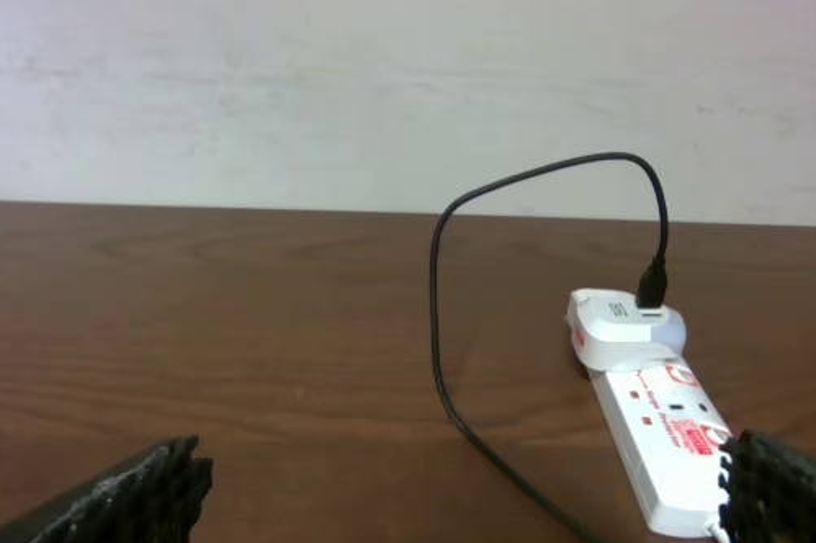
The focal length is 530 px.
Q: Tell me the along-axis distance from the gripper's tips to the white adapter at [669, 427].
A: 8.5 centimetres
B: 16.6 centimetres
A: B
Q: Left or right of the gripper: the white adapter at [669, 427]?
A: left
B: right
A: B
